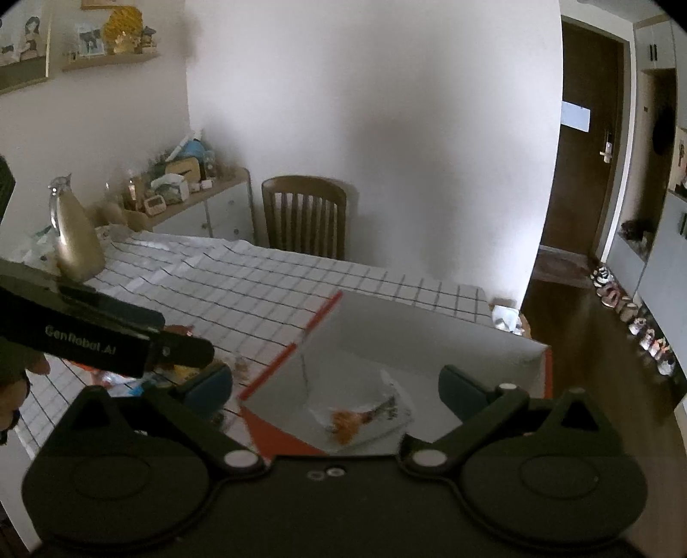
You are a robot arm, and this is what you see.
Which one is farther, camera-wise: the spot at pixel x=308, y=217 or the spot at pixel x=474, y=212? the spot at pixel x=308, y=217
Could you estimate how far the spot at pixel x=296, y=125 is from the camera? Say it as you would aloud. one thousand one hundred eighty-nine millimetres
Next, the distance between the spot at pixel x=74, y=348 and the spot at pixel x=189, y=224. Say it as you would aloud. one thousand one hundred twenty-five millimetres
